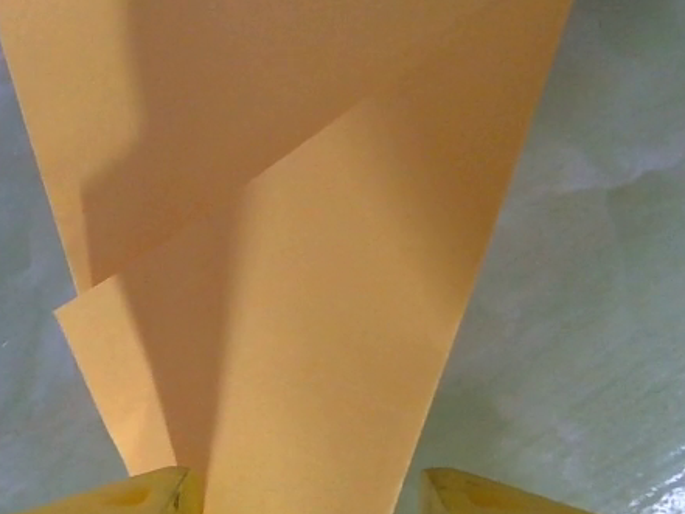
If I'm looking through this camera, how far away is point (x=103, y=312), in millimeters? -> It's about 112 mm away.
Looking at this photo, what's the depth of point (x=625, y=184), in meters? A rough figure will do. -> Around 0.11 m.
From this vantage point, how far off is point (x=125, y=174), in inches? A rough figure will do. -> Approximately 5 in.
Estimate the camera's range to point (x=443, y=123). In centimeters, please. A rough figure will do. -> About 10 cm from the camera.
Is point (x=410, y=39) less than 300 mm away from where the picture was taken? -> yes
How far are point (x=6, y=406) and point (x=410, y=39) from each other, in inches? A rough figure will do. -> I get 4 in.
